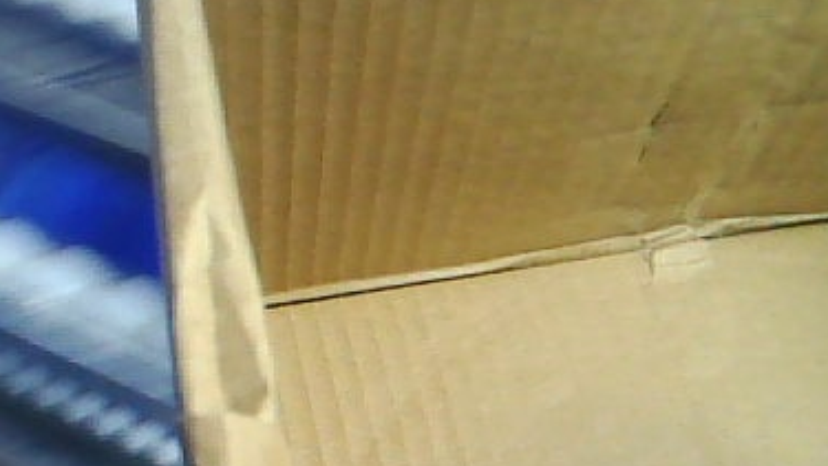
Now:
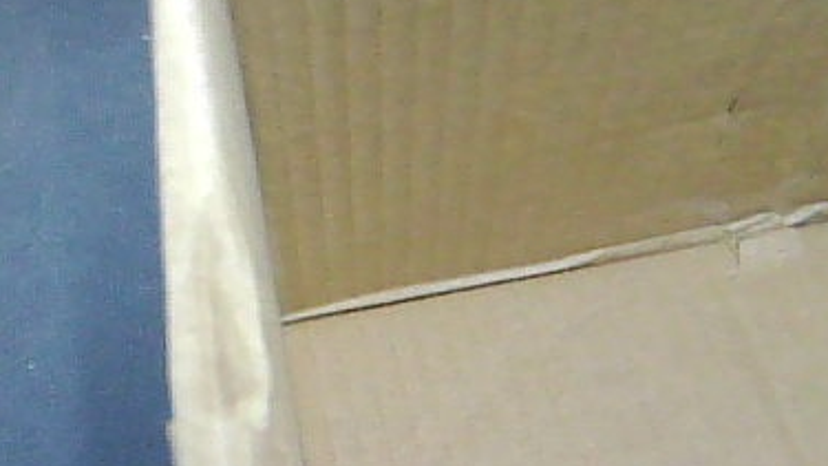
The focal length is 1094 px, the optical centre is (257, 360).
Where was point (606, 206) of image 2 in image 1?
[542, 214]
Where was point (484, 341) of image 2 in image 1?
[421, 344]
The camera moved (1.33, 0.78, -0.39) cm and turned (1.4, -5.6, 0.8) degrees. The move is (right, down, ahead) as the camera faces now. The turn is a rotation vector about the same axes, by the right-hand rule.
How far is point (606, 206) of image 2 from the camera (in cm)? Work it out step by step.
In image 1: (542, 214)
Lens distortion: small
Corrected for the turn = (542, 214) rotated by (-1.4, 5.6, -0.8) degrees = (657, 232)
Shift in x = 657 - 606 = 51 px
Pixels from centre = 657 - 257 = 400 px
Depth = (focal length · move right - pixels from centre · move ahead) / shift = (1094 · 1.33 - 400 · (-0.39)) / 51 = (1455.02 - (-156)) / 51 = 1611.02 / 51 = 31.6 cm
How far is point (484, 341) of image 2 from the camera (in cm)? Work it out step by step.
In image 1: (421, 344)
Lens distortion: small
Corrected for the turn = (421, 344) rotated by (-1.4, 5.6, -0.8) degrees = (532, 368)
Shift in x = 532 - 484 = 48 px
Pixels from centre = 532 - 257 = 275 px
Depth = (focal length · move right - pixels from centre · move ahead) / shift = (1094 · 1.33 - 275 · (-0.39)) / 48 = (1455.02 - (-107.25)) / 48 = 1562.27 / 48 = 32.5 cm
